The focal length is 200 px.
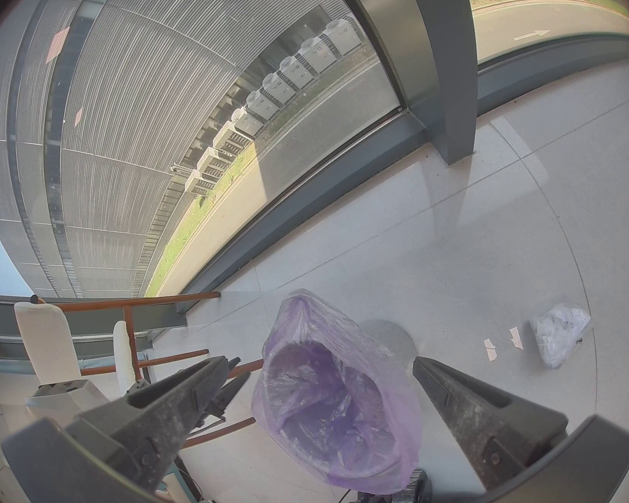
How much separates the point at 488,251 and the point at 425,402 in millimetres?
327

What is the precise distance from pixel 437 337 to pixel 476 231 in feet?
0.69

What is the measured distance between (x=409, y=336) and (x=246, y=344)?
0.55 metres

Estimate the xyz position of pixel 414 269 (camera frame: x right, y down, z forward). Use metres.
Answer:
(0.196, 0.033, 0.360)

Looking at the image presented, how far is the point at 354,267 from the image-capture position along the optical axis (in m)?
0.44

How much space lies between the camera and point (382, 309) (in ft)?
1.27

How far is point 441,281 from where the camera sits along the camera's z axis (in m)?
0.33

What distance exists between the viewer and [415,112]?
0.32 meters

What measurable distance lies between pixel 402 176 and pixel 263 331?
0.58m

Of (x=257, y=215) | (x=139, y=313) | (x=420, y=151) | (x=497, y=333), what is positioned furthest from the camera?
(x=139, y=313)

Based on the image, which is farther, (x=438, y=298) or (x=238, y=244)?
(x=238, y=244)

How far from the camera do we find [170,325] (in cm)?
93.6

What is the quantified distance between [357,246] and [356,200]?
0.11 metres

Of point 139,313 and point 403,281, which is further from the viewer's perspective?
point 139,313

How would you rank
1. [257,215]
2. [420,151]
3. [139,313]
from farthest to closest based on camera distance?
1. [139,313]
2. [257,215]
3. [420,151]

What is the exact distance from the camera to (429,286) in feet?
1.11

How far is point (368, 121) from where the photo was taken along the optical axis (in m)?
0.39

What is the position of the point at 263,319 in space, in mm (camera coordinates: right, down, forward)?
(-162, 213, 594)

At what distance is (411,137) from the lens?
34.8cm

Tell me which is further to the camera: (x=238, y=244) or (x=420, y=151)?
(x=238, y=244)

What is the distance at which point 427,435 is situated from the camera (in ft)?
0.93

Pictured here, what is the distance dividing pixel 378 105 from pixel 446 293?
413 mm

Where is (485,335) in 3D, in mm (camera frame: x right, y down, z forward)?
(309, 148, 265)
